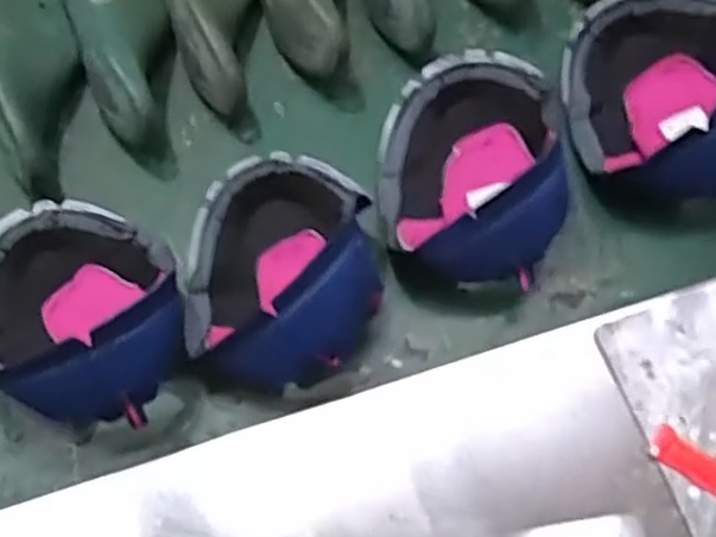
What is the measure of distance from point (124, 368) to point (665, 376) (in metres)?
0.403

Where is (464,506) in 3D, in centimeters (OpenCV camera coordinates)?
(7.7, 17.2, 59.3)

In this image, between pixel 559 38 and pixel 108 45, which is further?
pixel 559 38

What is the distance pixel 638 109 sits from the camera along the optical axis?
0.768 metres

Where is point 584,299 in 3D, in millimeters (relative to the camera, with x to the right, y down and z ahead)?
(185, 27, 691)

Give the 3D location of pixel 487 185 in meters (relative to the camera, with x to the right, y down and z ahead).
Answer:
(0.106, -0.067, 0.700)

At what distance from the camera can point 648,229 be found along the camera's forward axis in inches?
28.69

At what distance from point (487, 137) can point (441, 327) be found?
0.171 m

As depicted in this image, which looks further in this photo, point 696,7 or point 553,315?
point 696,7

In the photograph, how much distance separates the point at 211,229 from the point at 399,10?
263 millimetres

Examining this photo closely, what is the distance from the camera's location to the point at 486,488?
0.601m

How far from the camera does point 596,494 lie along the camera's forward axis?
601 millimetres

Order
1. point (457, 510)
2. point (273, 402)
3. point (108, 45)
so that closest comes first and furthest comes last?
point (457, 510) < point (273, 402) < point (108, 45)

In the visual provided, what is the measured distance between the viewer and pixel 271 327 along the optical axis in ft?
1.932

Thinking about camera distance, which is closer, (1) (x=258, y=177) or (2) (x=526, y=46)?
(1) (x=258, y=177)

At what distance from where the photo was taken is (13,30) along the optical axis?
0.715m

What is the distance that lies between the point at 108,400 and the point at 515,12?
1.682ft

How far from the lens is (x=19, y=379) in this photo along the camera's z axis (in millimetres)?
573

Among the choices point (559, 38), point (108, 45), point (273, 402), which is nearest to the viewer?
point (273, 402)

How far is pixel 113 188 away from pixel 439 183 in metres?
0.287

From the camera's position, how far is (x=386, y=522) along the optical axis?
58.6cm

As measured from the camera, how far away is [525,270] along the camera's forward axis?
0.654 meters

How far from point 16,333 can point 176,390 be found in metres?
0.138
